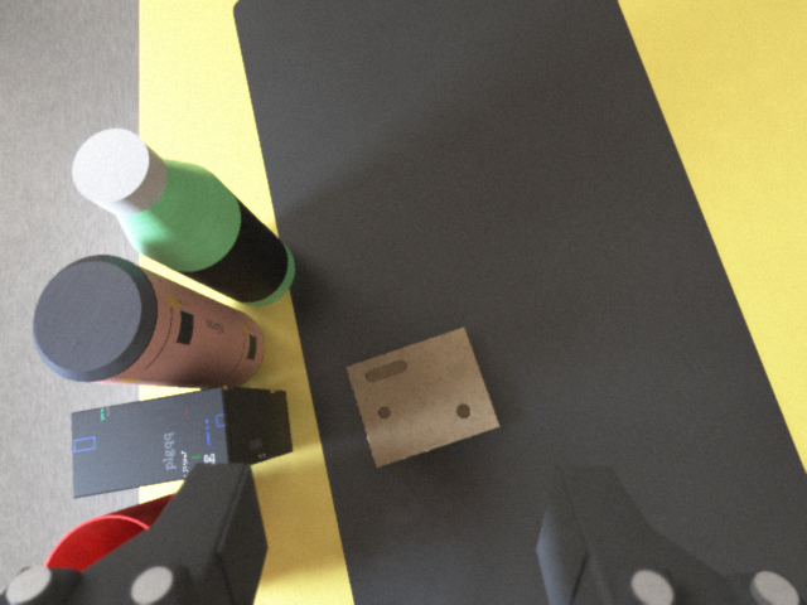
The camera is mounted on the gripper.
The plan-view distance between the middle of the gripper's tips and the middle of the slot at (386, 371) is 2 in.
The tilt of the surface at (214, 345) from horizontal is 90 degrees.
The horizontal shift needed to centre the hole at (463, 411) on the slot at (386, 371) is 2 in.
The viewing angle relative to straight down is 12 degrees.
